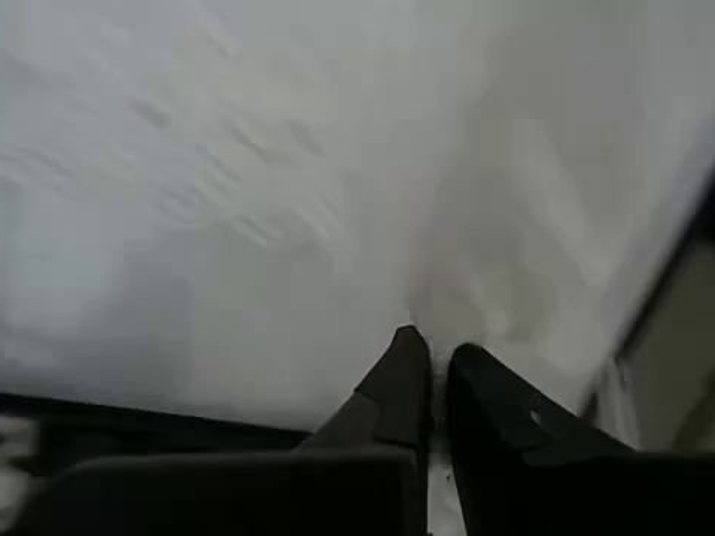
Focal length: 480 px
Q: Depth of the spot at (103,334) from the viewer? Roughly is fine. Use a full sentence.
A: The spot at (103,334) has a depth from the camera of 28 cm.
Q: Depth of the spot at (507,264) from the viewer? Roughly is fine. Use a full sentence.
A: The spot at (507,264) has a depth from the camera of 34 cm.
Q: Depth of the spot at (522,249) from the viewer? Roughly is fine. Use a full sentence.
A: The spot at (522,249) has a depth from the camera of 34 cm.
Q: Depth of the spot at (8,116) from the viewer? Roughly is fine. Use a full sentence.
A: The spot at (8,116) has a depth from the camera of 24 cm.
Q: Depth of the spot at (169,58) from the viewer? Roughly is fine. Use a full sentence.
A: The spot at (169,58) has a depth from the camera of 25 cm.
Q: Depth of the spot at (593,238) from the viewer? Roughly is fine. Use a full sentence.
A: The spot at (593,238) has a depth from the camera of 35 cm.
